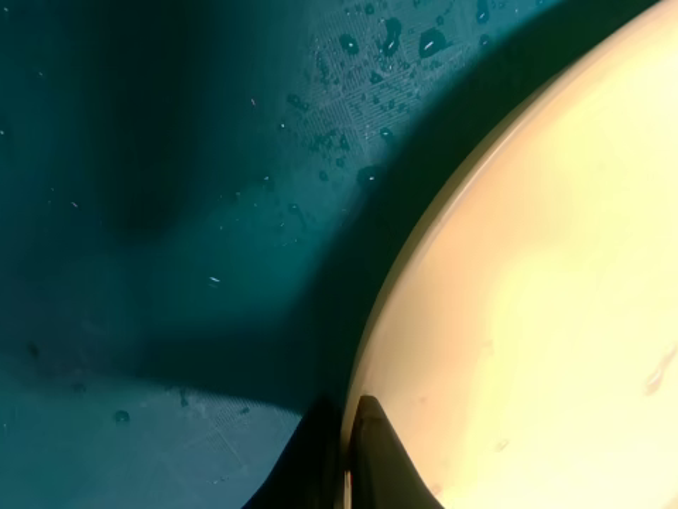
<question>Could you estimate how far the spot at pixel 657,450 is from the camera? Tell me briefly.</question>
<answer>The spot at pixel 657,450 lies at roughly 128 mm from the camera.</answer>
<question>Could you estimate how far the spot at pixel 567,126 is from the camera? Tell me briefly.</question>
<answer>The spot at pixel 567,126 lies at roughly 86 mm from the camera.</answer>
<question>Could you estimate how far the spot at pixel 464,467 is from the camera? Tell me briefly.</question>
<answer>The spot at pixel 464,467 lies at roughly 112 mm from the camera.</answer>
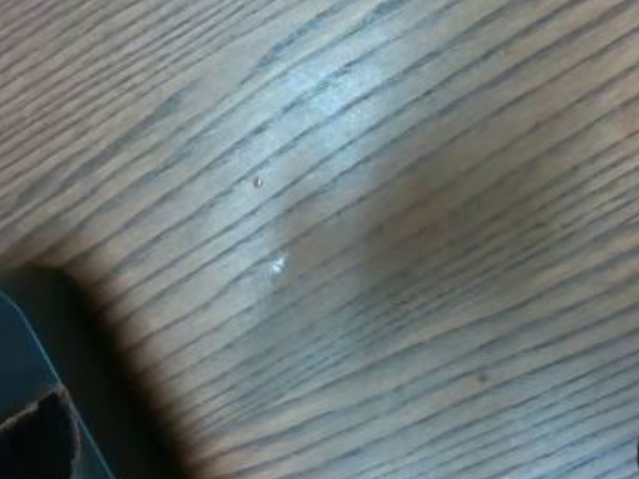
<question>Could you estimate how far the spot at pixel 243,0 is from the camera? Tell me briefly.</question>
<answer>The spot at pixel 243,0 lies at roughly 203 mm from the camera.</answer>
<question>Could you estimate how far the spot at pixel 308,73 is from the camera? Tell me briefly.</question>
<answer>The spot at pixel 308,73 lies at roughly 205 mm from the camera.</answer>
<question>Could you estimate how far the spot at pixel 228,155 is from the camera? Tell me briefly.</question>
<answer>The spot at pixel 228,155 lies at roughly 215 mm from the camera.</answer>
